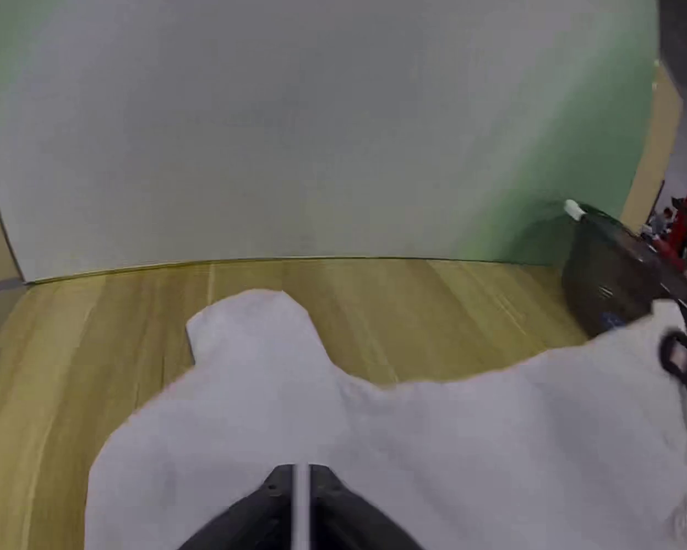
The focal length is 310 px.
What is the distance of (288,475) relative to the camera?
3.32 inches

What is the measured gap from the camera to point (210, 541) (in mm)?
47

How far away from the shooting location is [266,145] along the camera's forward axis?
0.985ft

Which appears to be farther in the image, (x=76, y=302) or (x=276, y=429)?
(x=76, y=302)

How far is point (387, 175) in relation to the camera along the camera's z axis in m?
0.360

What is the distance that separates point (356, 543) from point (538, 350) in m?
0.392

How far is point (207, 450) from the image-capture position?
0.175 meters

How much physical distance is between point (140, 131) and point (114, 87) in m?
0.055

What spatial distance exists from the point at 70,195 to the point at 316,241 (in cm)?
29.5

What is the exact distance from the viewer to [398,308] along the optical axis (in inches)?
14.16

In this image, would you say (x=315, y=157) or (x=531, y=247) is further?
(x=531, y=247)

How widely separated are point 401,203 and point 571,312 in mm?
356

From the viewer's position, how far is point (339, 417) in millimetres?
221

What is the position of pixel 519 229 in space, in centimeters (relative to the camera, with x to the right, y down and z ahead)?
(28.8, -8.3, 46.9)

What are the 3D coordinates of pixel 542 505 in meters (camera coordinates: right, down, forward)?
(0.178, 0.179, 0.180)

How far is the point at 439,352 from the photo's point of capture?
313 millimetres

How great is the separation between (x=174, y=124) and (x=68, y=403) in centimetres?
27.6

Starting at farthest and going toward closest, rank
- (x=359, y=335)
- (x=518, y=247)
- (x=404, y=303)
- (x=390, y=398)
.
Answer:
1. (x=518, y=247)
2. (x=404, y=303)
3. (x=359, y=335)
4. (x=390, y=398)

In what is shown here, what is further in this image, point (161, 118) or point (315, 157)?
point (315, 157)

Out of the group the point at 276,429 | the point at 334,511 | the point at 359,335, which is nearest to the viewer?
the point at 334,511

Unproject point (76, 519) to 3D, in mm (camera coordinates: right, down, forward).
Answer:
(-177, 158, 109)

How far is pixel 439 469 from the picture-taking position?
20.1 cm

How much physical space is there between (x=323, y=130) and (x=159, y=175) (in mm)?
175
